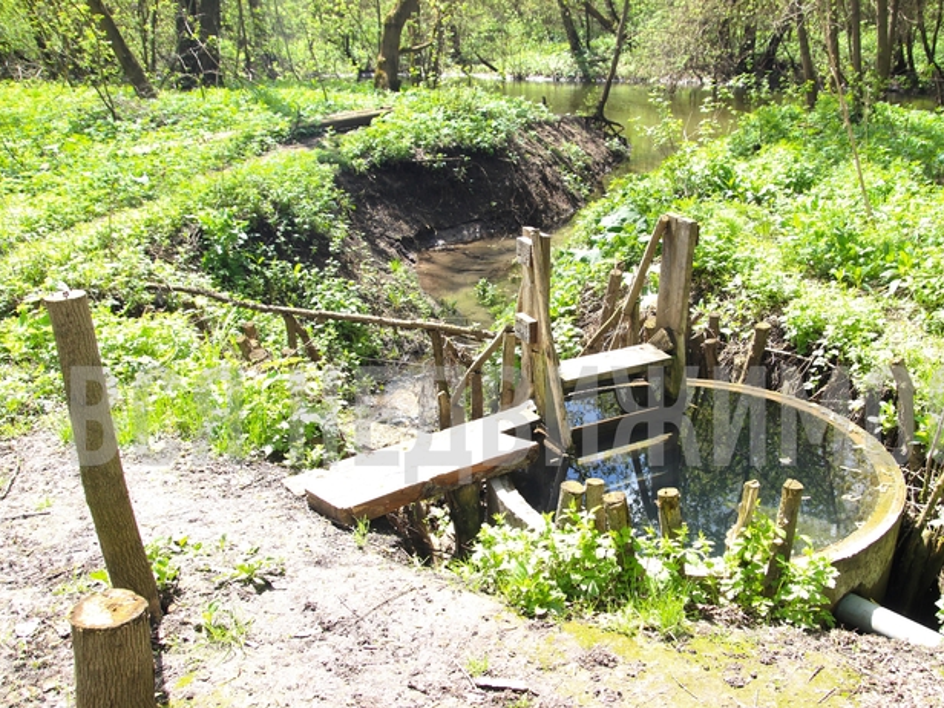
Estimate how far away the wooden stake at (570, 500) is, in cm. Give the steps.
Opposite edges: (569, 480), (562, 525)
Real size ≈ 26.4 cm
Size in the image = √((569 - 562)² + (525 - 480)²) = 46 px
Focal length ≈ 770 px
Distance = focal length · real size / size in the image = 770 · 26.4 / 46 = 441.9 cm
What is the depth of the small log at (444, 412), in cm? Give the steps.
Opposite edges: (443, 390), (445, 429)
Real size ≈ 33.0 cm
Size in the image = √((445 - 443)² + (429 - 390)²) = 39 px
Distance = focal length · real size / size in the image = 770 · 33.0 / 39 = 651.5 cm
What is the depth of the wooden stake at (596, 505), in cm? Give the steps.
Opposite edges: (598, 478), (599, 532)
Real size ≈ 29.5 cm
Size in the image = √((599 - 598)² + (532 - 478)²) = 54 px
Distance = focal length · real size / size in the image = 770 · 29.5 / 54 = 420.6 cm
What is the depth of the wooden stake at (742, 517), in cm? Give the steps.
Opposite edges: (752, 479), (728, 547)
Real size ≈ 39.8 cm
Size in the image = √((752 - 728)² + (547 - 479)²) = 72 px
Distance = focal length · real size / size in the image = 770 · 39.8 / 72 = 425.6 cm
